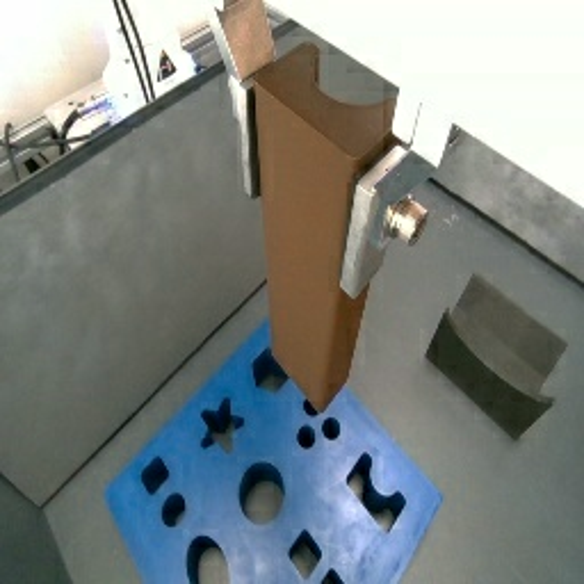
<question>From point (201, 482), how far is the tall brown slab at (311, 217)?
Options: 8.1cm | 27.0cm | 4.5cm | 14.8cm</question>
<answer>27.0cm</answer>
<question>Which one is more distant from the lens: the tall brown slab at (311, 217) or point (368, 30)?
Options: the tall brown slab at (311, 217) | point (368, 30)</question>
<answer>the tall brown slab at (311, 217)</answer>
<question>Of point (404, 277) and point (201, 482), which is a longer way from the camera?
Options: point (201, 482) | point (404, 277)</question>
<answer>point (404, 277)</answer>
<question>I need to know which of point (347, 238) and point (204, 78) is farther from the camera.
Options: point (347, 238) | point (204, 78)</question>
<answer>point (204, 78)</answer>
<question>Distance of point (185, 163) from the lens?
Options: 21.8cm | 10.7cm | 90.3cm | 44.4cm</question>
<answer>44.4cm</answer>
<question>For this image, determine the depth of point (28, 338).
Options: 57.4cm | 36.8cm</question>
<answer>36.8cm</answer>
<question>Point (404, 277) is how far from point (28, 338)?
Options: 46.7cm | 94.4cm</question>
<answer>46.7cm</answer>
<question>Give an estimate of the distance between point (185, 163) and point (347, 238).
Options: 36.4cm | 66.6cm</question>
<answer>36.4cm</answer>
